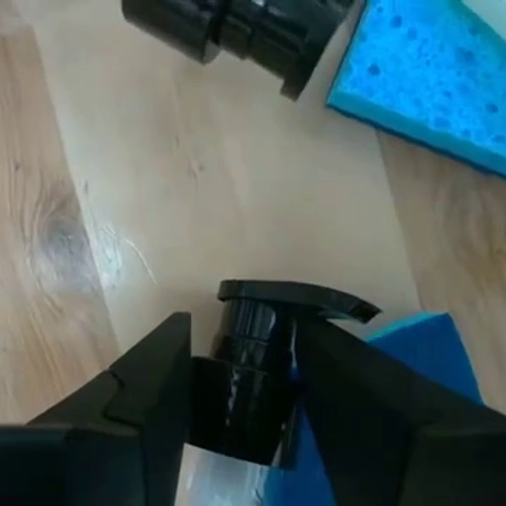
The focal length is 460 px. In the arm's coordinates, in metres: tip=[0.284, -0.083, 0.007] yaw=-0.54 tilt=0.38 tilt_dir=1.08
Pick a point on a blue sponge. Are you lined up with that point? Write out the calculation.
Blue sponge: pixel (484, 86)
Going straight down, the gripper lands at: (247, 336)
Offset right in the image ≈ 0.061 m
Offset up in the image ≈ 0.063 m
Image right, in the arm's axes = (cos(yaw), sin(yaw)) = (cos(-0.54), sin(-0.54)) = (0.858, -0.514)
Image up, in the arm's axes = (-sin(yaw), cos(yaw)) = (0.514, 0.858)
Move = offset right * image right + offset up * image up = 0.061 * (0.858, -0.514) + 0.063 * (0.514, 0.858) = (0.085, 0.023) m
New position = tip + move = (0.284, -0.083) + (0.085, 0.023) = (0.369, -0.060) m
Distance to move = sqrt(0.085^2 + 0.023^2) = 0.088 m
Lined up (within 0.02 m)? 0.088 >= 0.02, so no
